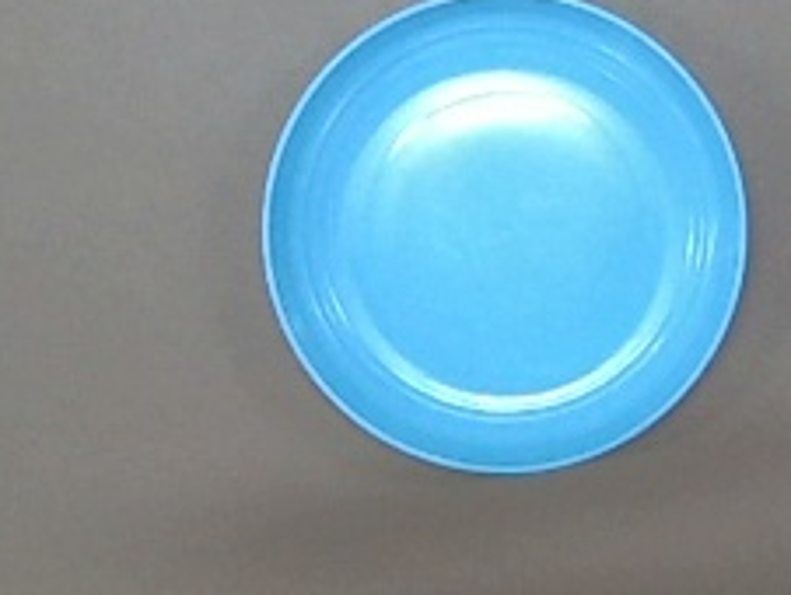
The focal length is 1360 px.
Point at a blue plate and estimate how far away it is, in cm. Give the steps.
Position in the image: (502, 194)
Edge pixels: (264, 231), (743, 231)
Size in pixels = 743 − 264 = 479 px
Real size ≈ 19.6 cm
Distance = focal length × real size / size in pixels = 1360 × 19.6 / 479 = 55.6 cm
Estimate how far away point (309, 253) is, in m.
0.56
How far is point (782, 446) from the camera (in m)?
0.59
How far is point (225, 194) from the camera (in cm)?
57.7
